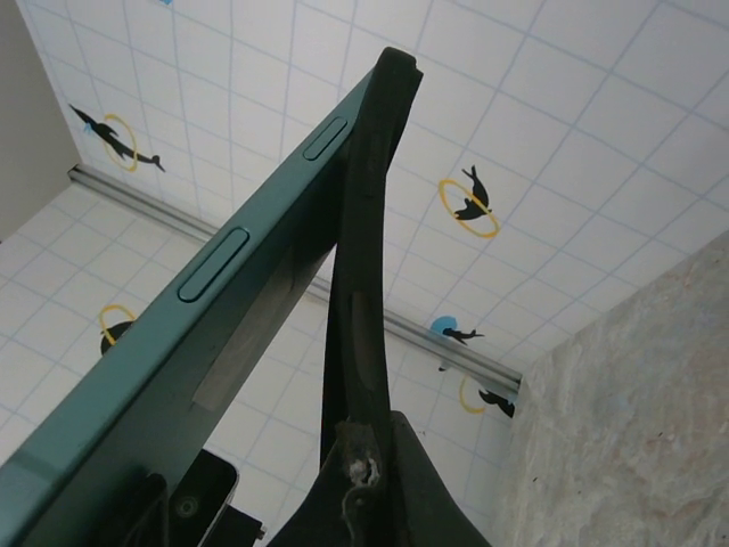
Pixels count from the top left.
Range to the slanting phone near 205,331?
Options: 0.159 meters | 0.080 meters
0.080 meters
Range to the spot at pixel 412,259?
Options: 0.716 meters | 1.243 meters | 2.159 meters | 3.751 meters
0.716 meters
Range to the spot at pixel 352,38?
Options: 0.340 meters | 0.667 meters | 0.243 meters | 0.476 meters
0.476 meters
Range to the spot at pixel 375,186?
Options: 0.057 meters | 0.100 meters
0.100 meters
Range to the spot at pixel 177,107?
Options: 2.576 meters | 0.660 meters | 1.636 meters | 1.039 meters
0.660 meters
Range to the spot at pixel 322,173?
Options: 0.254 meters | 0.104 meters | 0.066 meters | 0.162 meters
0.104 meters
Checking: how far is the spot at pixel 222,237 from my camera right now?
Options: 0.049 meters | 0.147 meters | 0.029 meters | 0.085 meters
0.085 meters
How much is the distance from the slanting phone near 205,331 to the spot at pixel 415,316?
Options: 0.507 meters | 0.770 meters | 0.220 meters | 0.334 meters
0.770 meters
